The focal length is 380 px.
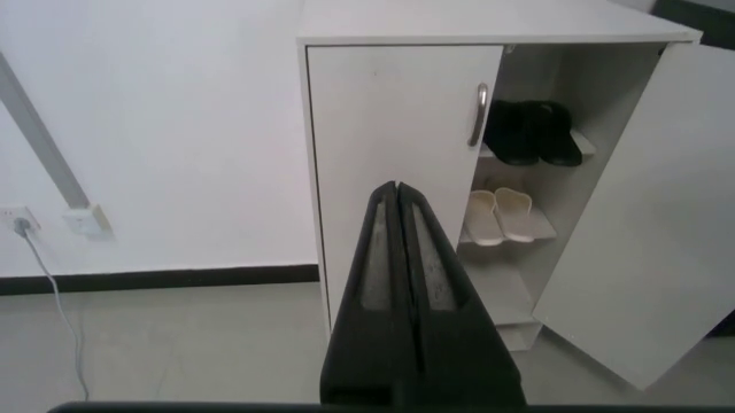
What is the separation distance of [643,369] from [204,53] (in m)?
0.959

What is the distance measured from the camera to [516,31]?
415 mm

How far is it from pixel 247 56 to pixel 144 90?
20.3 cm

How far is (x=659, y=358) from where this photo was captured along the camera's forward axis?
2.091 feet

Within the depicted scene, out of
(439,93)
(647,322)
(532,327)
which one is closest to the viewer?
(439,93)

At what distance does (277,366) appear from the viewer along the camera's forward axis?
34.01 inches

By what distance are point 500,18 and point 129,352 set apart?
1.019 m

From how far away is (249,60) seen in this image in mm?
656

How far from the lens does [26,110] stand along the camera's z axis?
2.205 ft

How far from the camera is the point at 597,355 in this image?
733 mm

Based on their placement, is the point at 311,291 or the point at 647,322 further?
the point at 311,291

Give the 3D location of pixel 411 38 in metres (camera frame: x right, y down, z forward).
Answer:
(0.048, -0.184, 0.398)

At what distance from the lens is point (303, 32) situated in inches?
15.43

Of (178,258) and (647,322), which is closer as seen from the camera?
(647,322)

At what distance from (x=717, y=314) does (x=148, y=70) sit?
98.4cm

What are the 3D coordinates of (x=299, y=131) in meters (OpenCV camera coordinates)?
(-0.134, -0.160, 0.748)

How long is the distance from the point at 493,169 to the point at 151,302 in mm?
927

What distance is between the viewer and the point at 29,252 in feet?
2.973

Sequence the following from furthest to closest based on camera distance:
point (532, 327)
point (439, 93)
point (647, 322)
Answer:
point (532, 327), point (647, 322), point (439, 93)

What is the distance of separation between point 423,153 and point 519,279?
0.548m

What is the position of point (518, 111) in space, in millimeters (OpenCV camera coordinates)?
(268, -176, 660)

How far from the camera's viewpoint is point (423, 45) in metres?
0.410
